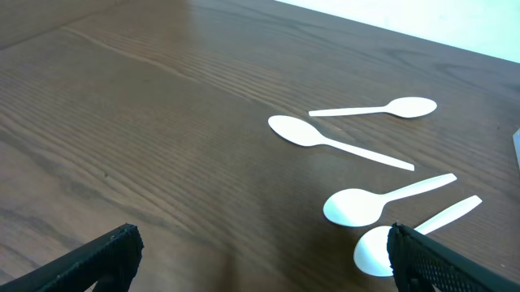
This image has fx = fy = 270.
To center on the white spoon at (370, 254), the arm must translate right.
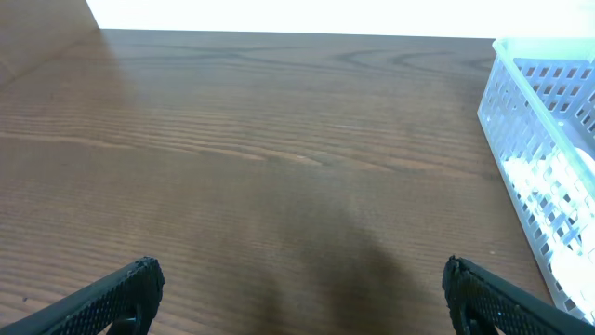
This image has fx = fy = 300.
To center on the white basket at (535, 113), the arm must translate right.
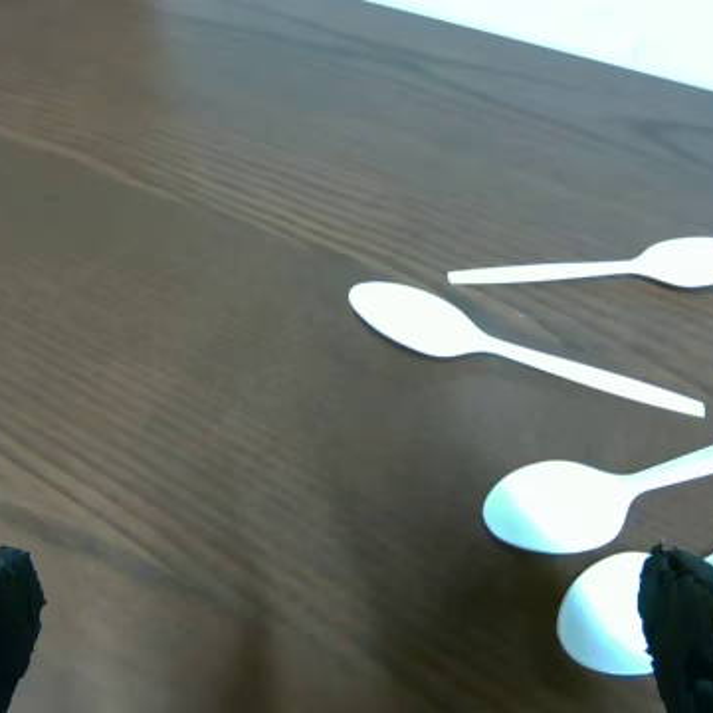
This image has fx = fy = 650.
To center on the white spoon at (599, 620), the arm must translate right.
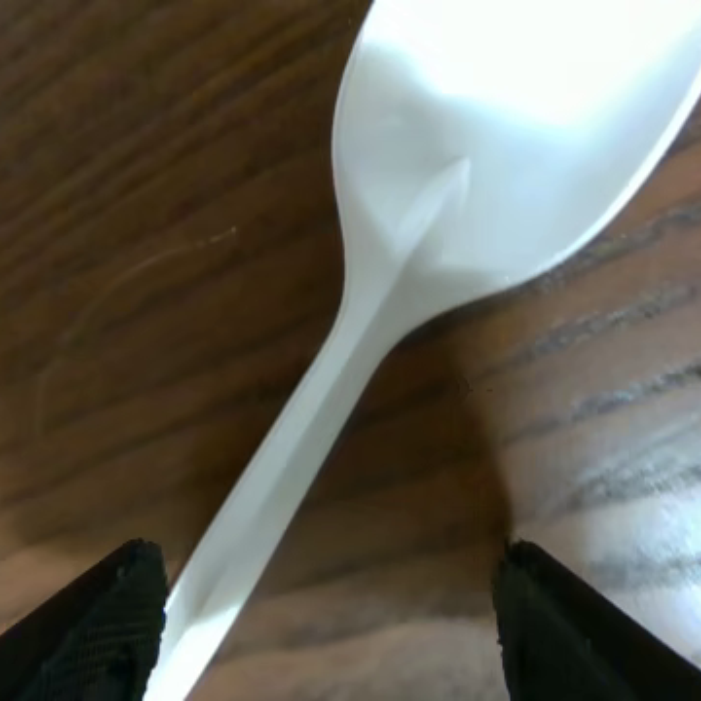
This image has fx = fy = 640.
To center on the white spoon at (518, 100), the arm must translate right.
